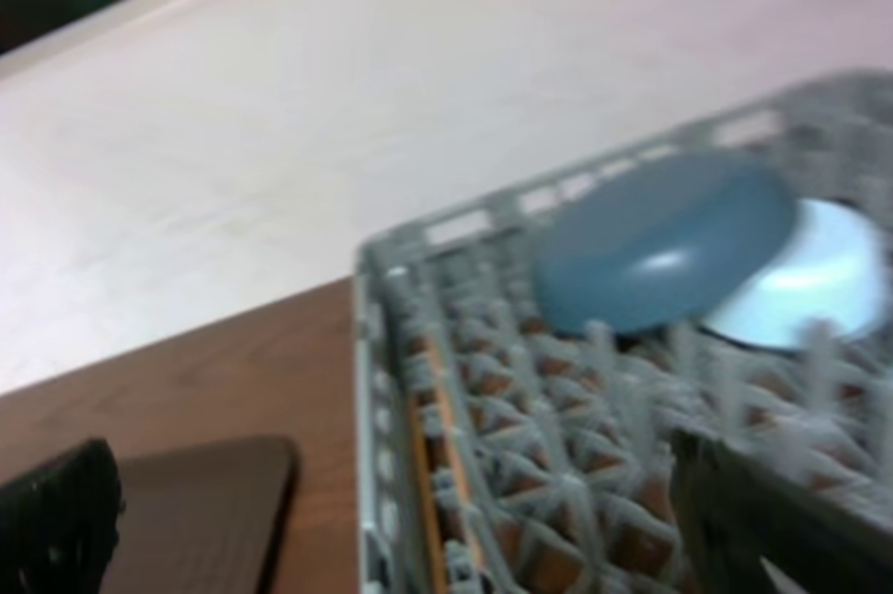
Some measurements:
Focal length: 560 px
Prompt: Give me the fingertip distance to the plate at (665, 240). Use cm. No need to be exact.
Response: Approximately 32 cm.

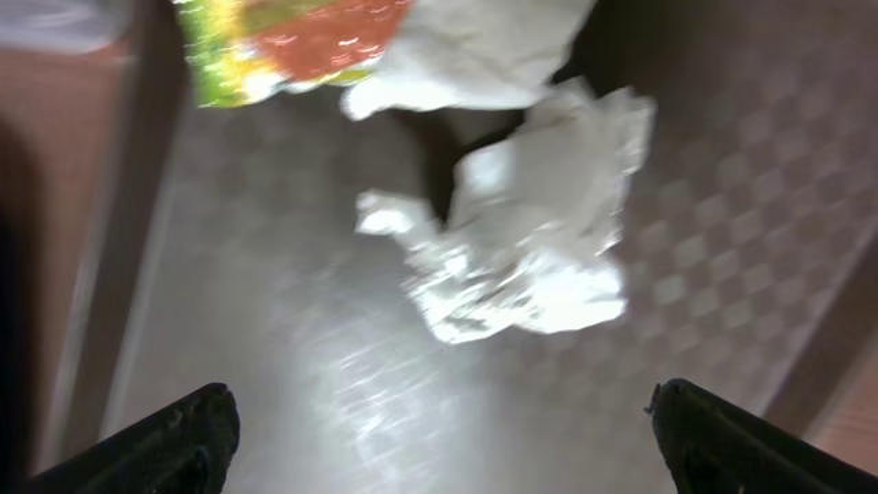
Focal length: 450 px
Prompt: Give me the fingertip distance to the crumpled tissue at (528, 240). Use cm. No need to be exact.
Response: Approximately 6 cm.

